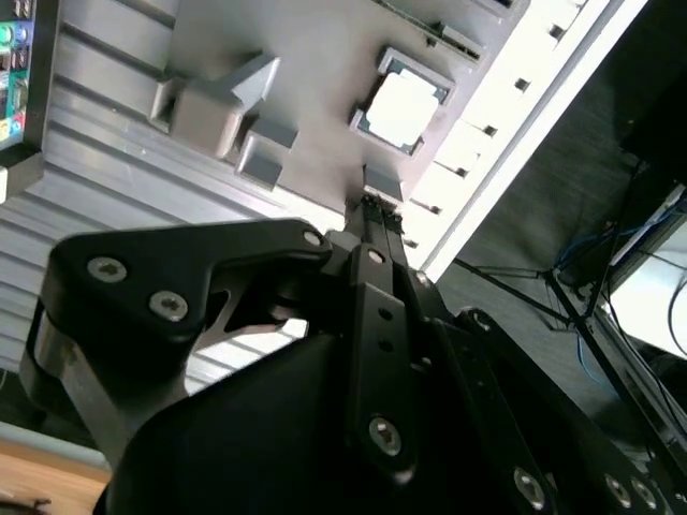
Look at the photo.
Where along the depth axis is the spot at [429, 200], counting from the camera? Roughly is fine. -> 0.37 m
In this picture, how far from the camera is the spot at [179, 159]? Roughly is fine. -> 0.36 m
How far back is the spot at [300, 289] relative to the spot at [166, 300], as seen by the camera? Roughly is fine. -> 0.04 m
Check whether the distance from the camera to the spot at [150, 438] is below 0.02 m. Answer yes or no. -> No
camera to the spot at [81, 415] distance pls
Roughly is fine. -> 0.08 m
